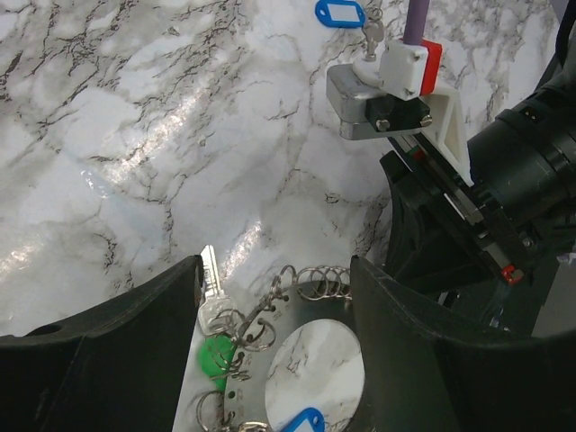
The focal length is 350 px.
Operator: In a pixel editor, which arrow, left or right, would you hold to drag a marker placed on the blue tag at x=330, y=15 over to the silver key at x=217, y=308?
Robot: left
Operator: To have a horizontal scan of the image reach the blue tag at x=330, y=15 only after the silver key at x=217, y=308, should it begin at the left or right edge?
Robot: left
